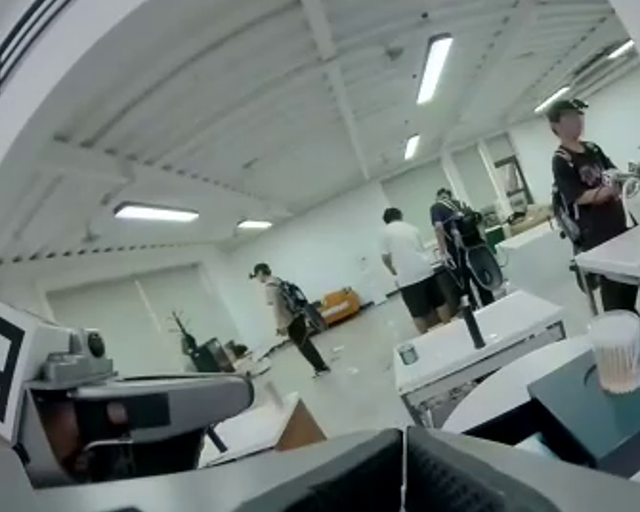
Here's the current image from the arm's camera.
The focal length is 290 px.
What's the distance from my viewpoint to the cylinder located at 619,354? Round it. approx. 0.2 m
